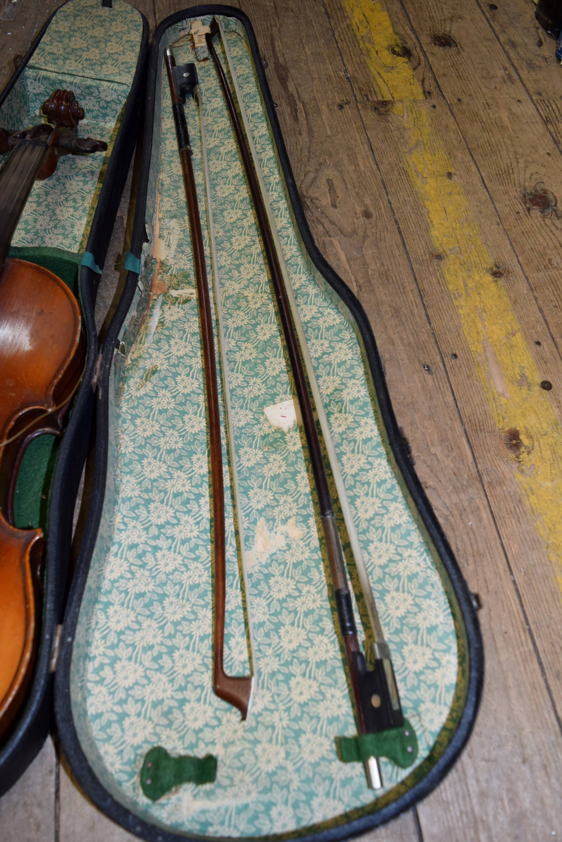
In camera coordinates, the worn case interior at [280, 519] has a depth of 66.8 centimeters.
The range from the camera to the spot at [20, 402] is 66.8 centimeters.
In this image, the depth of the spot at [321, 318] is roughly 75.6 centimeters.
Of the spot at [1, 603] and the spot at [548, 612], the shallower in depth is the spot at [1, 603].
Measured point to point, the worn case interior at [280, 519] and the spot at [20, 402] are 26.0 centimeters apart.
